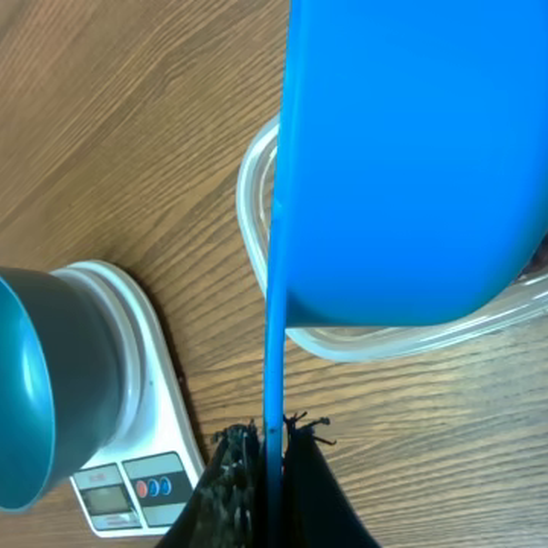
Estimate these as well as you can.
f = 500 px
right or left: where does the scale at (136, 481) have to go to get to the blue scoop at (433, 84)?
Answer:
Right
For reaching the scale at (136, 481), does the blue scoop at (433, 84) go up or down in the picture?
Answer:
Down
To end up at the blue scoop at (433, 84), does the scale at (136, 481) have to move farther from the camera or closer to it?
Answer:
Closer
